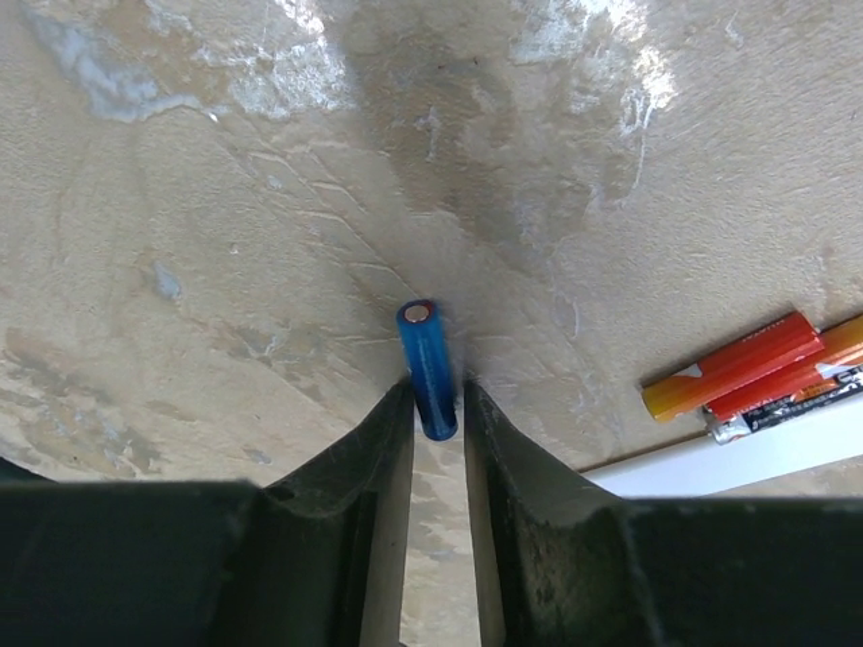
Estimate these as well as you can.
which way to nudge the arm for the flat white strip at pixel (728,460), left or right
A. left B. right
B. right
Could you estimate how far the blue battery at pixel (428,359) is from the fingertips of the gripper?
0.9 inches.
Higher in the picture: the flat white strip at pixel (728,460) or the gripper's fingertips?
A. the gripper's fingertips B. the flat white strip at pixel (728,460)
A. the gripper's fingertips
